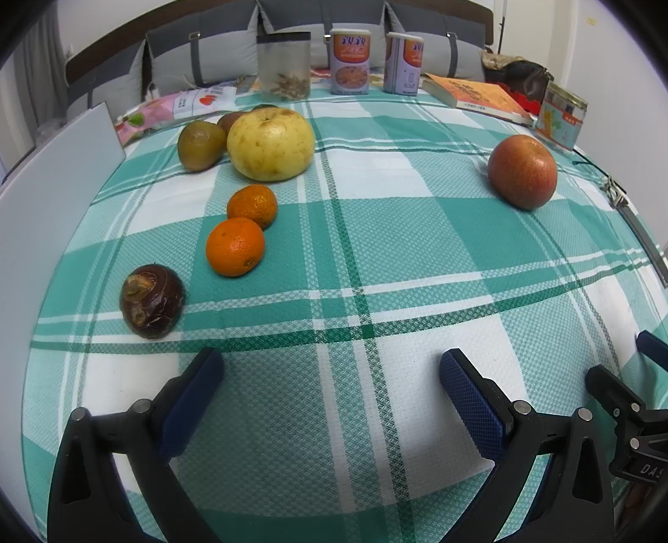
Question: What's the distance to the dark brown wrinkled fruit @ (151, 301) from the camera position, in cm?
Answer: 10.5 centimetres

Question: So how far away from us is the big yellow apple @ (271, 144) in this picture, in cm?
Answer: 16.1 centimetres

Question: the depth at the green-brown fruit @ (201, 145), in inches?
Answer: 7.4 inches

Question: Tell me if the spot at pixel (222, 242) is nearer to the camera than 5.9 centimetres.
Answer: no

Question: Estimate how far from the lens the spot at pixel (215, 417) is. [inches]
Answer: 3.6 inches

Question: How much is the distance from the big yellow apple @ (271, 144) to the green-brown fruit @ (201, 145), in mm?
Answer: 80 millimetres

